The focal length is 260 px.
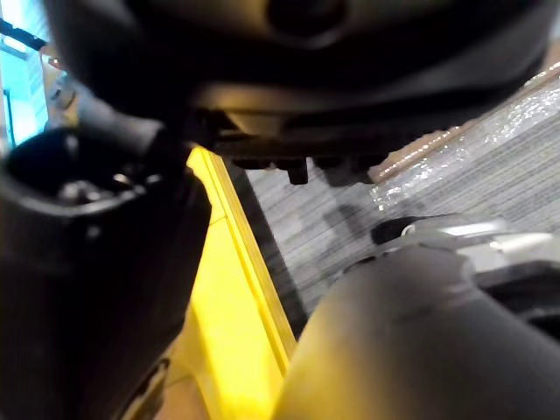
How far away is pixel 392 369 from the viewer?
6.7 cm

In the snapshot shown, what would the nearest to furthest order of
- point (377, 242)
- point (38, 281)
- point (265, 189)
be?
point (38, 281)
point (377, 242)
point (265, 189)

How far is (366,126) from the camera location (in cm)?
6.1

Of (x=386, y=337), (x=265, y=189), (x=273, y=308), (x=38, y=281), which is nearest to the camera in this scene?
(x=38, y=281)

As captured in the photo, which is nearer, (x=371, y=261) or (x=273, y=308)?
(x=371, y=261)

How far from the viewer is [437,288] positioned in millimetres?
82

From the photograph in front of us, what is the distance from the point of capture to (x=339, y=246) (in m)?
0.70

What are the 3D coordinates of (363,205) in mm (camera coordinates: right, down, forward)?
(202, -24, 682)

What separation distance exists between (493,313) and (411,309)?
0.02 metres

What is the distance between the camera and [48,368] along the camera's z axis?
3.8 centimetres

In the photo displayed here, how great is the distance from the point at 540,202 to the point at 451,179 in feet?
0.55

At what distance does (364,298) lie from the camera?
0.09 m

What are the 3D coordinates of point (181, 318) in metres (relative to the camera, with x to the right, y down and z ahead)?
(-0.025, 0.025, 0.064)

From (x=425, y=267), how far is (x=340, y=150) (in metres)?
0.05

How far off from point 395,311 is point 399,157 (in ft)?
2.02

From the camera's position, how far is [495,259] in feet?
0.24

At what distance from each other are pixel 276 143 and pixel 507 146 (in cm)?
70.0

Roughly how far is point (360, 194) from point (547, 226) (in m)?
0.38

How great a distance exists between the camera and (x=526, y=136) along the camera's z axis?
55.4 centimetres

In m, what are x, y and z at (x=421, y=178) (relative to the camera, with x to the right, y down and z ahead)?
(0.323, -0.085, 0.631)

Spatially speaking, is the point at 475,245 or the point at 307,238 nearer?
the point at 475,245

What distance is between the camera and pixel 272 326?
0.53m
